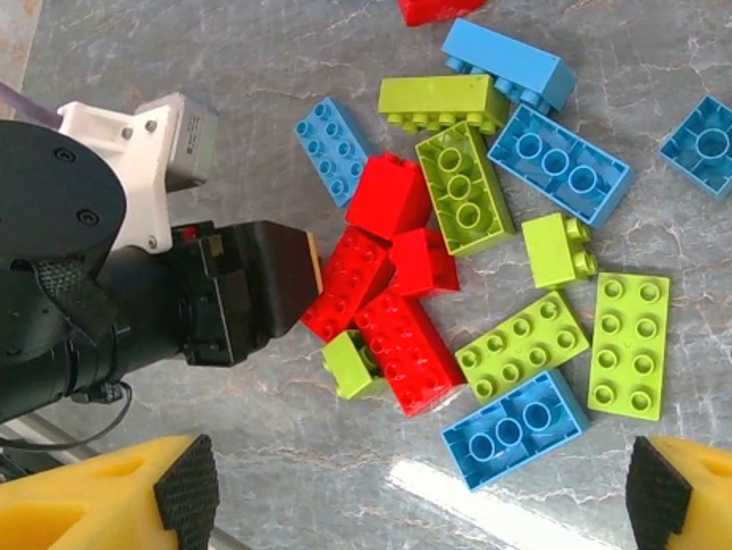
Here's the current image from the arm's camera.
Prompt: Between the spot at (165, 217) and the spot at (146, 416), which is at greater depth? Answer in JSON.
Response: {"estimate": "spot at (146, 416)"}

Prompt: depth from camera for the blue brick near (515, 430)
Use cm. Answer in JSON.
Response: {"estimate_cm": 29.8}

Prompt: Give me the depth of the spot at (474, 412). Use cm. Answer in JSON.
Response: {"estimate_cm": 29.8}

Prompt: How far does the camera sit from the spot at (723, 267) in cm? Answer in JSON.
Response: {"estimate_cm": 26.2}

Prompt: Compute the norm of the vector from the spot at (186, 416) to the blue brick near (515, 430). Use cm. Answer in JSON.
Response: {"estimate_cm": 24.3}

